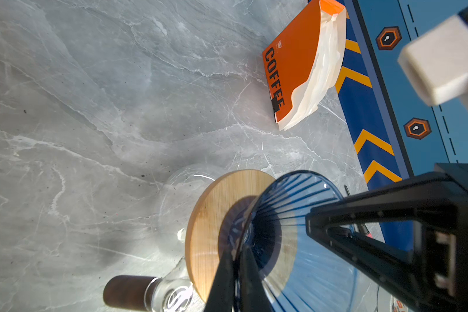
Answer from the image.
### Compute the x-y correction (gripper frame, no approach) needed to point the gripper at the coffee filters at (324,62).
Right 124 mm; up 62 mm

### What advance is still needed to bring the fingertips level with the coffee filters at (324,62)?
About 227 mm

